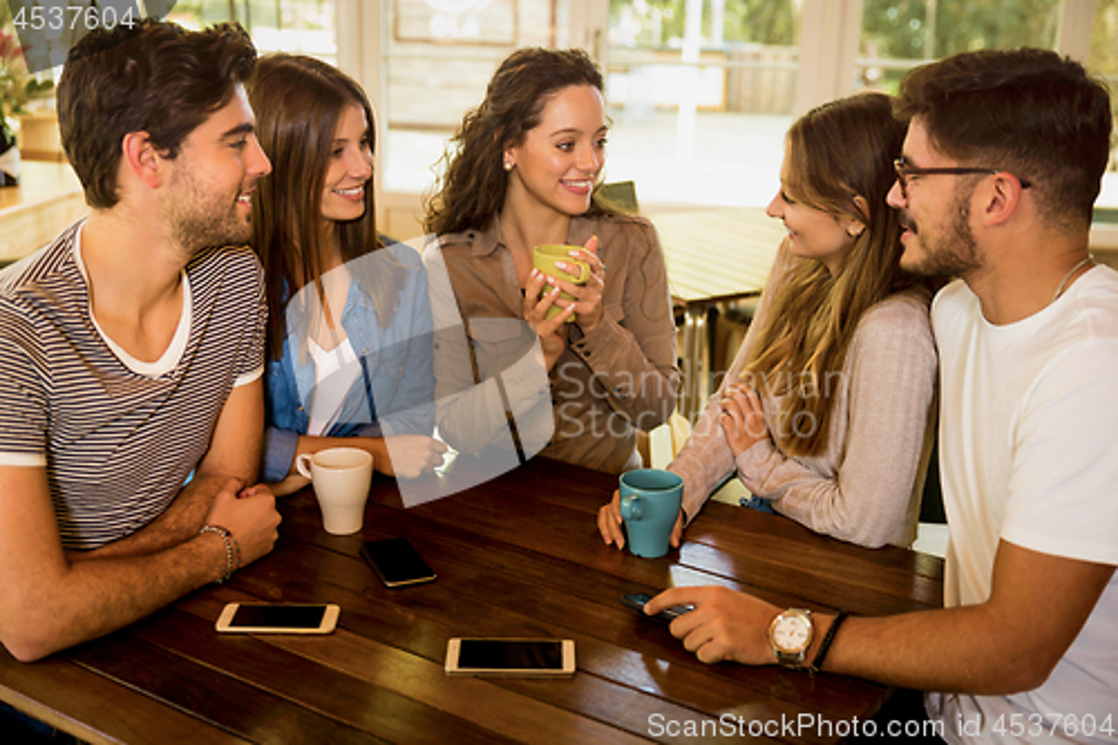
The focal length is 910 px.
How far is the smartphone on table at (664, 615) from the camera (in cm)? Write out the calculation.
Opposite edges: (622, 597), (687, 613)
True size ≈ 8.3 cm
Size in pixels = √((687 − 622)² + (613 − 597)²) = 67 px
Depth = focal length × true size ÷ size in pixels = 910 × 8.3 ÷ 67 = 112.7 cm
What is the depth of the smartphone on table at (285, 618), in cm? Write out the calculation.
Opposite edges: (217, 619), (338, 621)
True size ≈ 14.6 cm
Size in pixels = √((338 − 217)² + (621 − 619)²) = 121 px
Depth = focal length × true size ÷ size in pixels = 910 × 14.6 ÷ 121 = 109.8 cm
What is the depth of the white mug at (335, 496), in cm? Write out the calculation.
Opposite edges: (335, 447), (335, 535)
True size ≈ 12.6 cm
Size in pixels = 535 − 447 = 88 px
Depth = focal length × true size ÷ size in pixels = 910 × 12.6 ÷ 88 = 130.3 cm
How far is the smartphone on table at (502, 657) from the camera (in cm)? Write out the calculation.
Opposite edges: (445, 657), (575, 658)
True size ≈ 14.7 cm
Size in pixels = √((575 − 445)² + (658 − 657)²) = 130 px
Depth = focal length × true size ÷ size in pixels = 910 × 14.7 ÷ 130 = 102.9 cm
